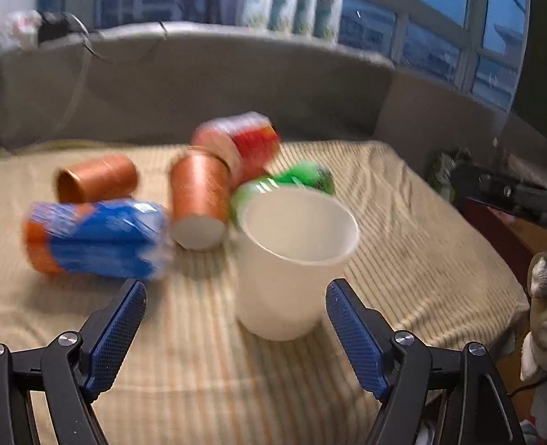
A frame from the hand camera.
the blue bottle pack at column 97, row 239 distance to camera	17.5 cm
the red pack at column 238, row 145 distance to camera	29.8 cm
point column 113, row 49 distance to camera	32.8 cm
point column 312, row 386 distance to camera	17.4 cm
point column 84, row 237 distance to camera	17.2 cm
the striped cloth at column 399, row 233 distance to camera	33.4 cm
